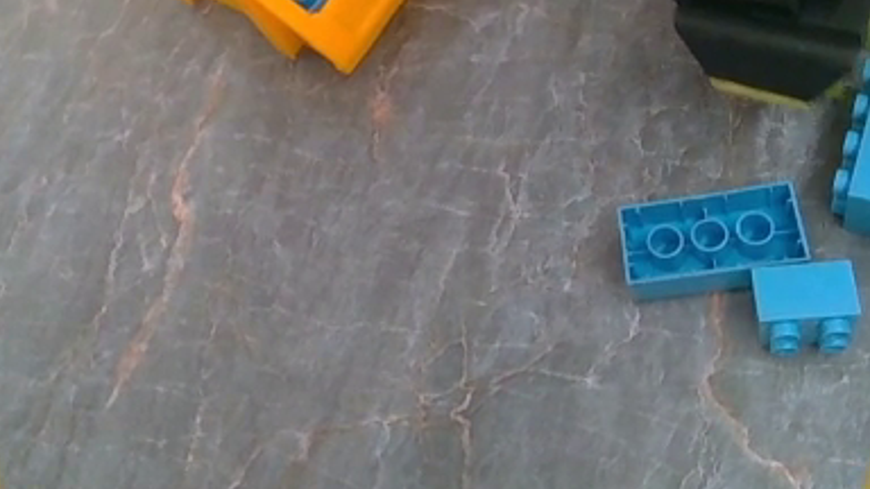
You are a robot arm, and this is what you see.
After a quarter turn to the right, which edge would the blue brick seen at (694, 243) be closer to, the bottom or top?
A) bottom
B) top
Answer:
A
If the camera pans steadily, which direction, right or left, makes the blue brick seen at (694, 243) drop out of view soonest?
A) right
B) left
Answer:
B
